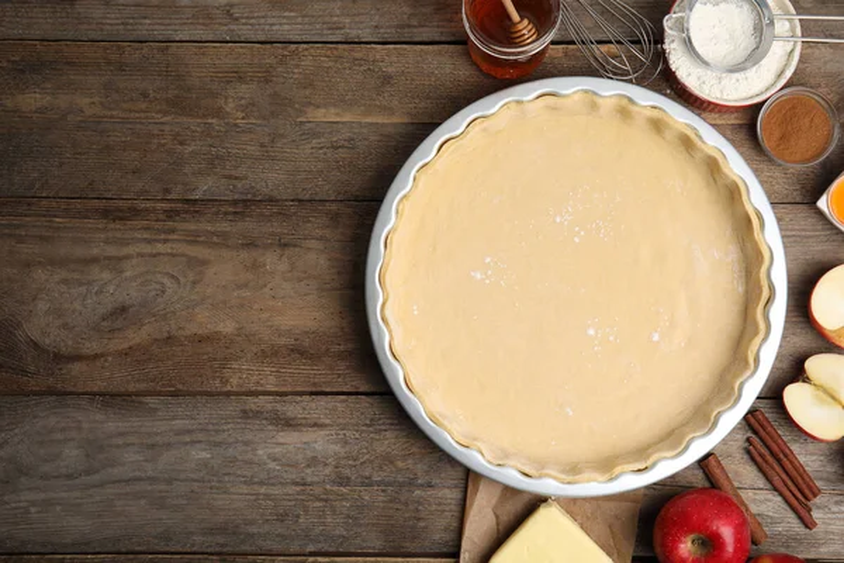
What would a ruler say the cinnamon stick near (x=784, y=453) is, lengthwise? 8.0 cm
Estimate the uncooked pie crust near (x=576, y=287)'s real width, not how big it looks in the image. 27.7 cm
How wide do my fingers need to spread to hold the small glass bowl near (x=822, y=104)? 6.2 cm
